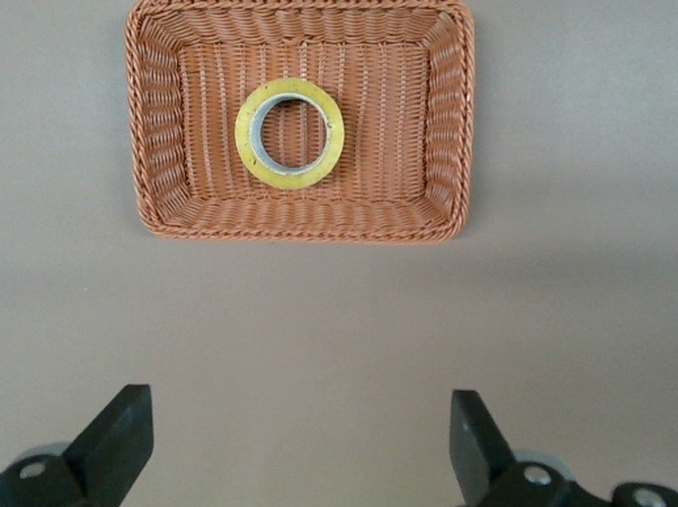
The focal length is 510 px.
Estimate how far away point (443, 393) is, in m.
0.625
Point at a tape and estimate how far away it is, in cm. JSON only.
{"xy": [282, 89], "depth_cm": 51.3}
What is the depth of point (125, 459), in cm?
13.1
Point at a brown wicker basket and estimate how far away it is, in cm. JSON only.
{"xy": [390, 55], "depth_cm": 54.9}
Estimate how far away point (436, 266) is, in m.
0.596
